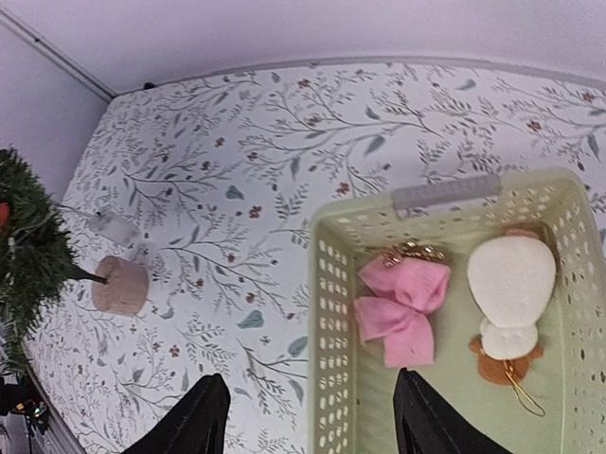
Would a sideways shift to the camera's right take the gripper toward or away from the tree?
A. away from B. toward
A
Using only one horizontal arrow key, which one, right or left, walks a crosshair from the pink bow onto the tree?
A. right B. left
B
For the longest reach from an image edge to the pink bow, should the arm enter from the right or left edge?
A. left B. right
A
